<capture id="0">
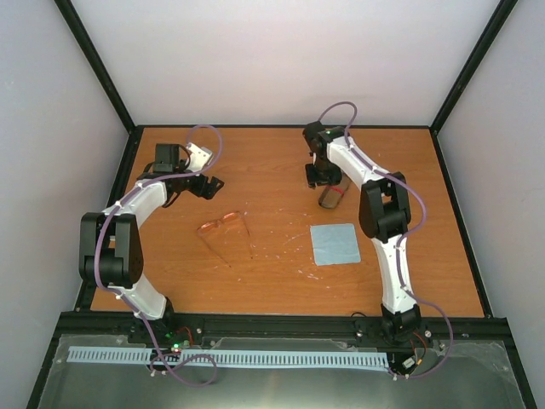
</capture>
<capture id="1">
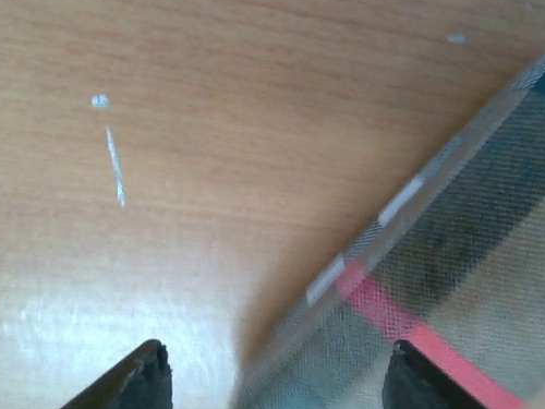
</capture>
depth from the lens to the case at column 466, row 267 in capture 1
Approx. 126mm
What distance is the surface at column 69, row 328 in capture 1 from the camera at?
Approx. 143mm
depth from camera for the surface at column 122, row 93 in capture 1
Approx. 121mm
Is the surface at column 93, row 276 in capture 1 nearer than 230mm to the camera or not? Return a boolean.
True
